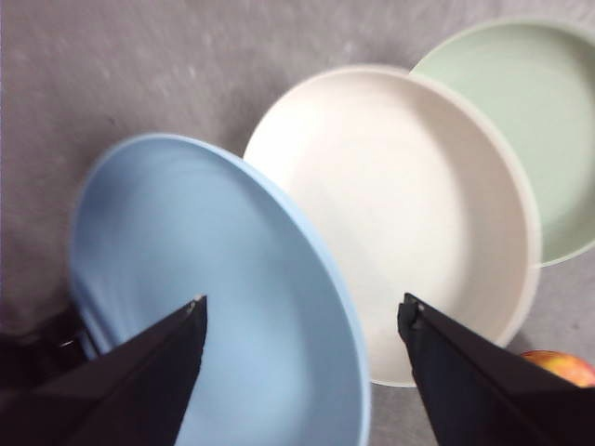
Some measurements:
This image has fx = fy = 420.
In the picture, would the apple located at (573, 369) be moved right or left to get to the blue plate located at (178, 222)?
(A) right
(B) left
(B) left

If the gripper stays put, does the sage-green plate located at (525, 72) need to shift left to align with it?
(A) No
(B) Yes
(B) Yes

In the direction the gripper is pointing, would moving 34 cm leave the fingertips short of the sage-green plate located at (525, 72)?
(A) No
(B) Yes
(A) No

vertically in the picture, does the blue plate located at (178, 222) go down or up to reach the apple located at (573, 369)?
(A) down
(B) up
(A) down

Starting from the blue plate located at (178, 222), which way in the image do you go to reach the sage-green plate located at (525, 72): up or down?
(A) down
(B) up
(B) up

